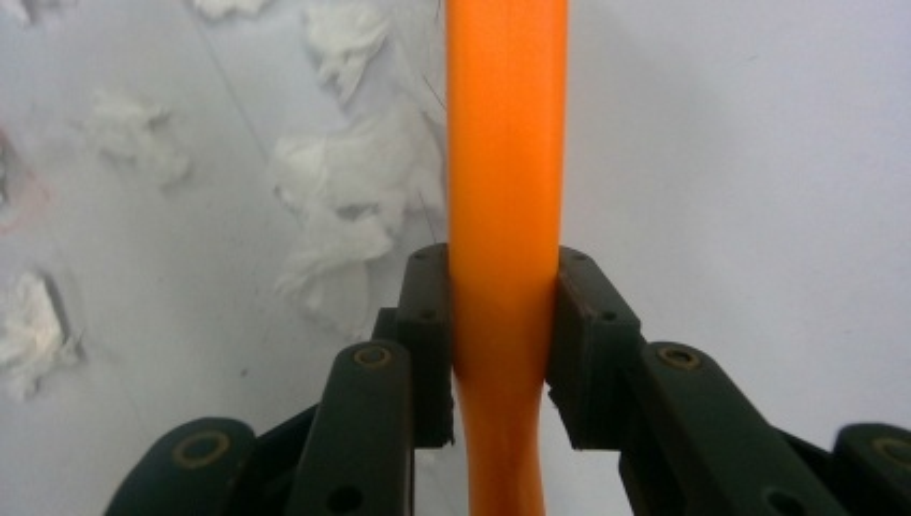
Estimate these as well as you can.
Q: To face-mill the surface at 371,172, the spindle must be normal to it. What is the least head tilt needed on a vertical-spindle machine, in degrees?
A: roughly 1°
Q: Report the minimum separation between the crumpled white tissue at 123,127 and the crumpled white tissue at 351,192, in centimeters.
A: roughly 3 cm
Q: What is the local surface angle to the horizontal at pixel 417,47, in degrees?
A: roughly 0°
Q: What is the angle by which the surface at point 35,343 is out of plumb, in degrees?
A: roughly 88°
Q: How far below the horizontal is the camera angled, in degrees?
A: roughly 86°
